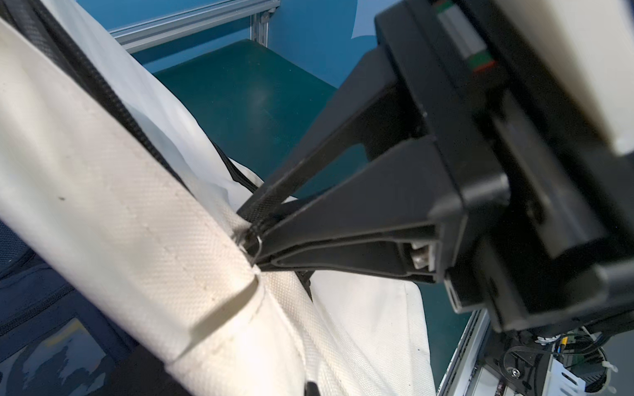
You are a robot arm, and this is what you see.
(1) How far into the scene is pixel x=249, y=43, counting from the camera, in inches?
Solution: 26.1 inches.
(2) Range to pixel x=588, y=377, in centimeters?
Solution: 33.8 centimeters.
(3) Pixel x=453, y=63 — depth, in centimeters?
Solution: 8.0 centimeters.
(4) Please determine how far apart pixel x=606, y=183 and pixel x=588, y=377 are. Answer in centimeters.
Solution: 43.4 centimeters.
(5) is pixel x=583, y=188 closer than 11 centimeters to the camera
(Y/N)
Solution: Y.
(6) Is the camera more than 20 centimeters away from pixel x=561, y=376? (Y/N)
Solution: Y.
